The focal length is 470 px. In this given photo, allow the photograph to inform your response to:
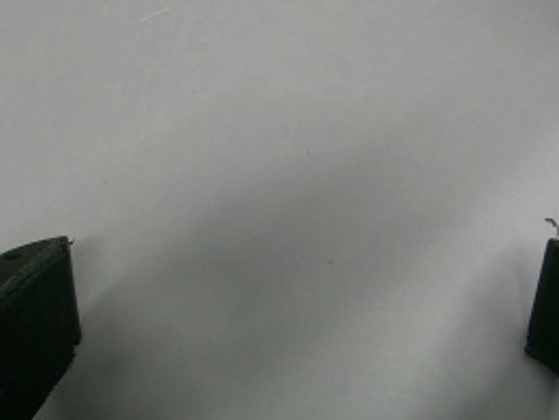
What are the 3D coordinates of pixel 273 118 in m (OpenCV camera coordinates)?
(-0.002, -0.026, 0.134)

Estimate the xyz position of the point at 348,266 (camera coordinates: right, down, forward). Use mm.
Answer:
(17, 14, 116)

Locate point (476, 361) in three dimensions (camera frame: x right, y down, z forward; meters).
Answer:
(0.041, 0.032, 0.098)

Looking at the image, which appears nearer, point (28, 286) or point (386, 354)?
point (28, 286)

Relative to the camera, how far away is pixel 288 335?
0.356 feet

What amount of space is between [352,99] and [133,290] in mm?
81

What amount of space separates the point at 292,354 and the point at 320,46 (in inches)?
3.66

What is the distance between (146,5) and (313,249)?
99mm

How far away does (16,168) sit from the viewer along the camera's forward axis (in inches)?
4.94

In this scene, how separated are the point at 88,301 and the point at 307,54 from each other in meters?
0.096

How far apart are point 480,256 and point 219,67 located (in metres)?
0.090

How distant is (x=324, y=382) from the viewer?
10.4cm

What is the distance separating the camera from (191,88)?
0.453ft

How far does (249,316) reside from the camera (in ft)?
0.362

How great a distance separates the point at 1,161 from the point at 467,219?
12.7cm

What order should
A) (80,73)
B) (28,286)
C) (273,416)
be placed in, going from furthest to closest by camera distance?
(80,73)
(273,416)
(28,286)

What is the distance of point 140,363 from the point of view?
103 mm

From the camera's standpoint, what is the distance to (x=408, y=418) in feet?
0.333

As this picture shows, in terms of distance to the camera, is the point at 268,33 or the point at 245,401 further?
the point at 268,33

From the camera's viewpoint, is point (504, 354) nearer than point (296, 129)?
Yes

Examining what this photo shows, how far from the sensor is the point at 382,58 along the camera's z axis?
0.144 meters

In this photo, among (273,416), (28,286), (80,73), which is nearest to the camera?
(28,286)

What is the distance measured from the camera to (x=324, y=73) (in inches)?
5.55
